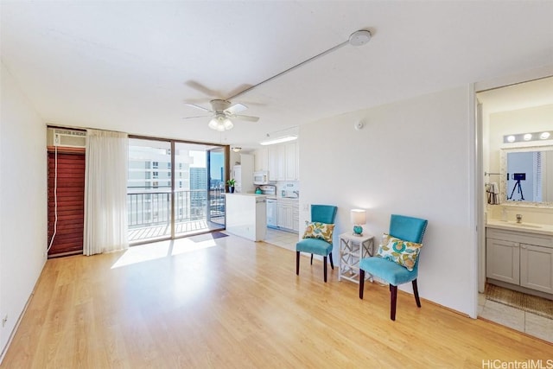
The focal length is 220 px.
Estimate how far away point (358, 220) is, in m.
3.064
